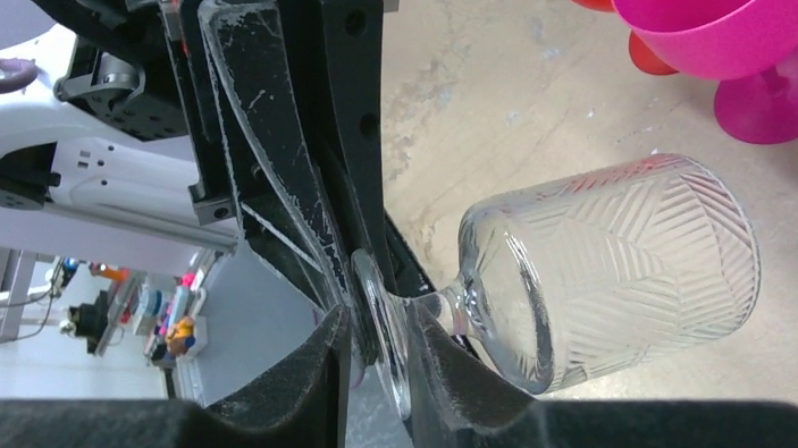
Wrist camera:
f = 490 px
Operator: Could you estimate how far the pink goblet is from the fingertips of the gripper? Give it in m. Answer in JSON.
Robot: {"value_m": 0.204}
